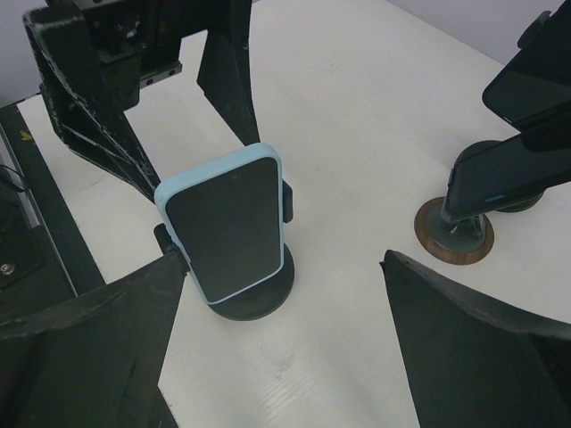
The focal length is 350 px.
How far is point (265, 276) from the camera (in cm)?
30.6
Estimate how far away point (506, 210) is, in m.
0.436
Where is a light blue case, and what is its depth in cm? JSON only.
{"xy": [199, 174], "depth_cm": 18.4}
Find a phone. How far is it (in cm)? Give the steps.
Position in the image: (220, 209)
Endpoints: (179, 247), (281, 200)
Apparent span = sqrt((281 - 179)^2 + (247 - 200)^2) = 112 px
Actual span: about 7.1 cm
Distance from the camera = focal length * actual span / apparent span = 350 * 7.1 / 112 = 22.2 cm
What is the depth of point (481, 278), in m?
0.395
